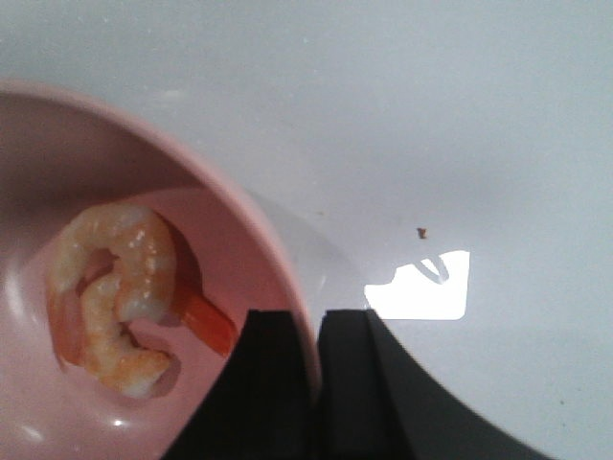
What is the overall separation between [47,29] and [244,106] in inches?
2.31

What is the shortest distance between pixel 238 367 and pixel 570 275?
11.3 cm

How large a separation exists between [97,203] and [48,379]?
0.206 ft

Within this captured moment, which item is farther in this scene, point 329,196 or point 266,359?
point 329,196

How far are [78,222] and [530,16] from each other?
0.474ft

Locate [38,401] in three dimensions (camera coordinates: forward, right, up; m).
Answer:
(0.156, -0.090, -0.060)

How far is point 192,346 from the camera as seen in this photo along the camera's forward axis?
0.152m

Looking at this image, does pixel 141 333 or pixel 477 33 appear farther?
pixel 141 333

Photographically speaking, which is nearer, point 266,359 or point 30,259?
point 266,359

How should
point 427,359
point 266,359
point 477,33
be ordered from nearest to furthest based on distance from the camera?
point 266,359 < point 477,33 < point 427,359

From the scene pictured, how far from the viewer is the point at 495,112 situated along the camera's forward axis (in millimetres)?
137

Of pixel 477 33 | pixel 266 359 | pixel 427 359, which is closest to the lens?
pixel 266 359

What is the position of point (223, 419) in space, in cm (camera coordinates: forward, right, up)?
(7.3, -1.4, -3.1)

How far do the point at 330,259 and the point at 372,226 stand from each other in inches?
0.65

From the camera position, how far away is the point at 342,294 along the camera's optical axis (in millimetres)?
149

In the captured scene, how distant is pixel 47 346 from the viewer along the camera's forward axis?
15.8 cm

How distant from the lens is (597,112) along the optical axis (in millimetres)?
137

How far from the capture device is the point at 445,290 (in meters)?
0.149

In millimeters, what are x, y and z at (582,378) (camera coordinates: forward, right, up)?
(154, 88, -51)

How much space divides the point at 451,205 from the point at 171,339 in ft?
0.324

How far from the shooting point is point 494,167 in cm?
14.1

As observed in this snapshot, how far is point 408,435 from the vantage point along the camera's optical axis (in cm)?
6.7

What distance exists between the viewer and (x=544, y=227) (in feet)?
0.474
